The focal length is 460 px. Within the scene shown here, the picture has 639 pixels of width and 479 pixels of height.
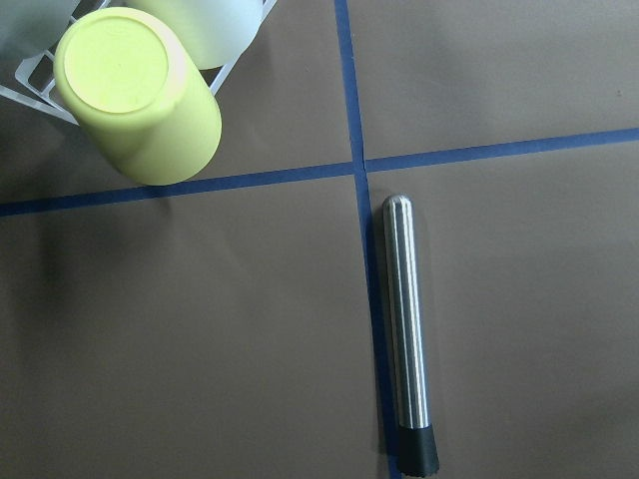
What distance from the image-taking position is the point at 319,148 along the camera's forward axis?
35.6cm

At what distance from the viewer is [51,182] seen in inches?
14.08

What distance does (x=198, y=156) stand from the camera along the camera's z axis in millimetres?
262

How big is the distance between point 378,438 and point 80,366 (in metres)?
0.239

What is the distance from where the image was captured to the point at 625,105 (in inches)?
13.95

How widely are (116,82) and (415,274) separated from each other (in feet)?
0.774

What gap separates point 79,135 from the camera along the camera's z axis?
0.356 metres

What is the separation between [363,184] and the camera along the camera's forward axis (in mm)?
358

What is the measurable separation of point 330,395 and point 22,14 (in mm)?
323

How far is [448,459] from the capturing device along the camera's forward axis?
363 millimetres

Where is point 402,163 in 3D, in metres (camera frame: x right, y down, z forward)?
(0.064, -0.061, 0.357)

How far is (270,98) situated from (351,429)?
0.264m

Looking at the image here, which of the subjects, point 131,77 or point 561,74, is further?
point 561,74

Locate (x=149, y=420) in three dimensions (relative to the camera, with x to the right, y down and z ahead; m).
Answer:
(-0.133, 0.139, 0.362)

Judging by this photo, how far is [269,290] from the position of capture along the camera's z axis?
0.360 m

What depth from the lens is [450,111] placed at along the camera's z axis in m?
0.355

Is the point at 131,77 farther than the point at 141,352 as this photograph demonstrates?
No

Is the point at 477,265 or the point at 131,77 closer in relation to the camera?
the point at 131,77

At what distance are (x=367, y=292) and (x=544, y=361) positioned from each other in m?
0.147

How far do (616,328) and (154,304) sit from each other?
1.177 ft

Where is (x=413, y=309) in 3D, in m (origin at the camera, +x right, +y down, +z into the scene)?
(0.070, 0.050, 0.345)
